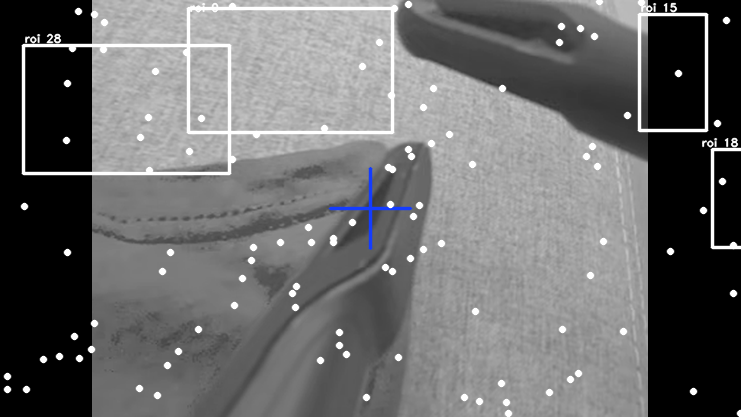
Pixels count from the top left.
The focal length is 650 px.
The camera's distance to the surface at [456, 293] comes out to 16.4 centimeters.
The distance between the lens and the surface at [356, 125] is 18.9 centimeters.
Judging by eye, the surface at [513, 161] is 19.3 centimeters from the camera.
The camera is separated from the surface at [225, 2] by 21.4 centimeters.
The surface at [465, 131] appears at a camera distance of 19.6 centimeters.
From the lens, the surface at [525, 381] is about 15.6 centimeters away.
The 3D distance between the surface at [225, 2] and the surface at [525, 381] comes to 14.6 centimeters.
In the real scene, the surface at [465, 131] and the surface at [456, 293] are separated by 5.5 centimeters, point to point.
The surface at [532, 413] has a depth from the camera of 15.2 centimeters.
